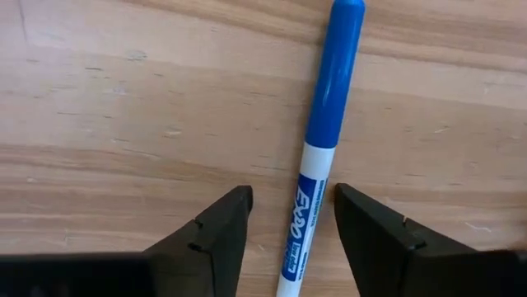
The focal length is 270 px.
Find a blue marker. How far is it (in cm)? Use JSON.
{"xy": [341, 44], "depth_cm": 8.5}
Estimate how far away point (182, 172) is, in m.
0.11
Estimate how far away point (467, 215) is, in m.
0.12
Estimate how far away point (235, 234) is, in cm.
8.1
